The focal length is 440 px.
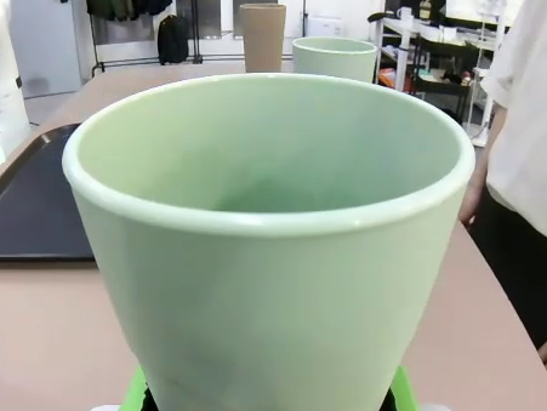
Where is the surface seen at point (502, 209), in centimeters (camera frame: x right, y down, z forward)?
(34.6, -0.1, 60.1)

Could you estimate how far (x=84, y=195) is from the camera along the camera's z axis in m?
0.06

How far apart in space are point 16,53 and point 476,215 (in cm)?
432.5

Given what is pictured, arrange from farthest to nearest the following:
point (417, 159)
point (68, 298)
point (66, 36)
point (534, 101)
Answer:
point (66, 36) → point (534, 101) → point (68, 298) → point (417, 159)

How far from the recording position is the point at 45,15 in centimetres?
344.9

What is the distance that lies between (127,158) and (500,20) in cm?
311.7

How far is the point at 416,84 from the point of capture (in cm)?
273.9

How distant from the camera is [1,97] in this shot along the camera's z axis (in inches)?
30.76

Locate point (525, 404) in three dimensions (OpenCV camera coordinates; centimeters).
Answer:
(17.8, 13.4, 24.8)

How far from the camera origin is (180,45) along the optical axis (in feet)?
12.48

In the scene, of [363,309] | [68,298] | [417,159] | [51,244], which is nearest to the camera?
[363,309]

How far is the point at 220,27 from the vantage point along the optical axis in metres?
3.96

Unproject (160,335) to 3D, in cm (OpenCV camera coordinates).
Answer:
(-1.9, 2.2, 7.0)

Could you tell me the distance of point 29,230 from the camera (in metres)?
0.40

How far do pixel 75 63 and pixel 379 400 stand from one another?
171.82 inches

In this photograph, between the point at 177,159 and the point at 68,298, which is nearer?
the point at 177,159

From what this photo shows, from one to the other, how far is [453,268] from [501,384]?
130 mm

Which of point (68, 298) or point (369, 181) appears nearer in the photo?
point (369, 181)

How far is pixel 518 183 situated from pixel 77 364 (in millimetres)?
549

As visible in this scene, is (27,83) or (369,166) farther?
(27,83)

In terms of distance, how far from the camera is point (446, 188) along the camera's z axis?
6.1 centimetres

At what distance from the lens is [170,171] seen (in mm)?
111

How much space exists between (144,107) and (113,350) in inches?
9.47
